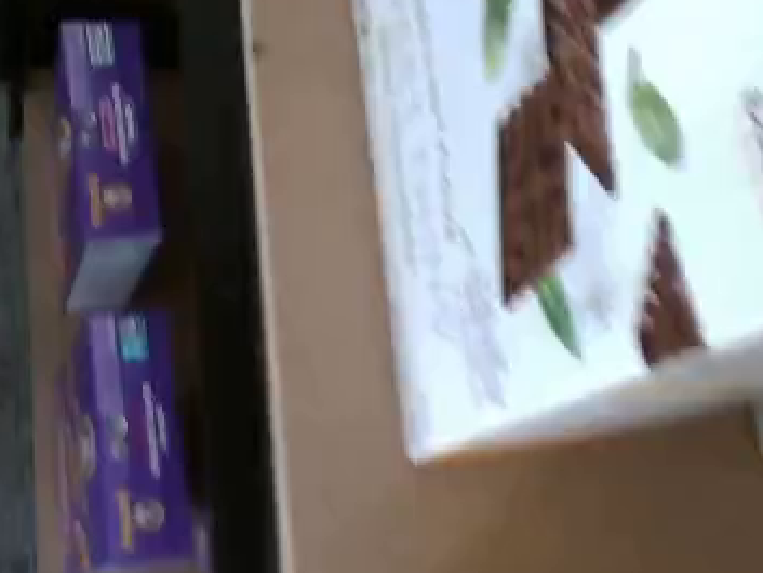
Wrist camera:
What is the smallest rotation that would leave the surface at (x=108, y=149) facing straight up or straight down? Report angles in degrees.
1°
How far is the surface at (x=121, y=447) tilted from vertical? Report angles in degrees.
87°
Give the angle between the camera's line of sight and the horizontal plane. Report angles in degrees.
67°
